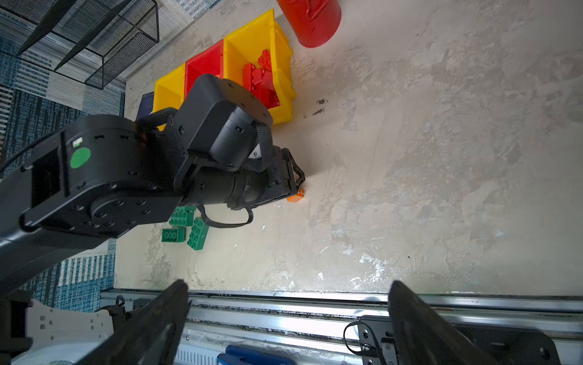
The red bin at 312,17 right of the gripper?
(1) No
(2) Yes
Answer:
(2) Yes
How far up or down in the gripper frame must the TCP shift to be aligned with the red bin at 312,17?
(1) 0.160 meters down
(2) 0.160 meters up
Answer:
(2) 0.160 meters up
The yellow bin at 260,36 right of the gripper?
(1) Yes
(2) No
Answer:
(2) No
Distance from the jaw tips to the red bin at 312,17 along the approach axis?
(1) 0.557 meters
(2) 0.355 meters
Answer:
(2) 0.355 meters
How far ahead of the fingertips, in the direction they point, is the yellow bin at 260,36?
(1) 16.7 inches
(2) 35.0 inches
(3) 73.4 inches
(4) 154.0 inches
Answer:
(1) 16.7 inches
